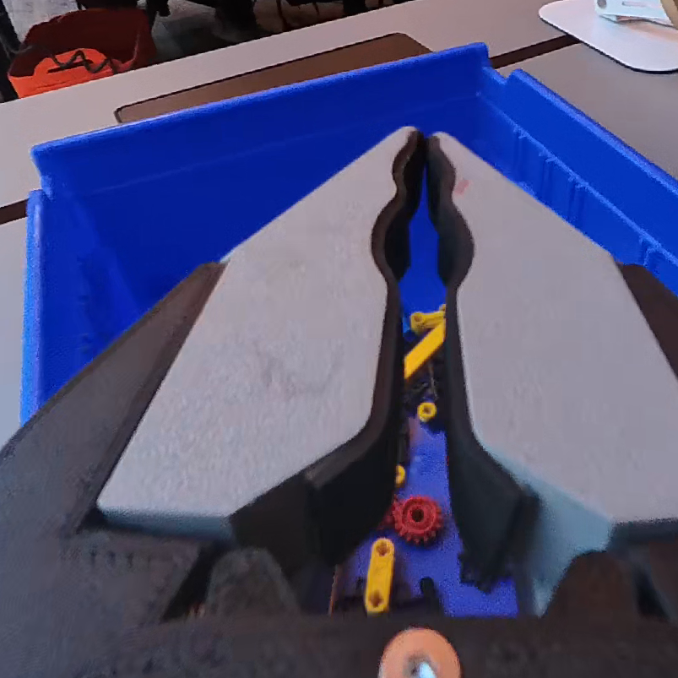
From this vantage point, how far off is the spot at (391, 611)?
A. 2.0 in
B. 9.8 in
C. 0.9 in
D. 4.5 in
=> B.
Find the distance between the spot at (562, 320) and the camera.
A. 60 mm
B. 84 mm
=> B.
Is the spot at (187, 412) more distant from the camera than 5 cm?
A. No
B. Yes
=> B.
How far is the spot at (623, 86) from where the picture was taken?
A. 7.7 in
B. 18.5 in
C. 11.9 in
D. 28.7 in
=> B.
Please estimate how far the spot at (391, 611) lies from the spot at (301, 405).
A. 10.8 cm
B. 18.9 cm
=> B.
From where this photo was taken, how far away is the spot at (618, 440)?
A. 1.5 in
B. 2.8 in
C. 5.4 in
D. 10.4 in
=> B.
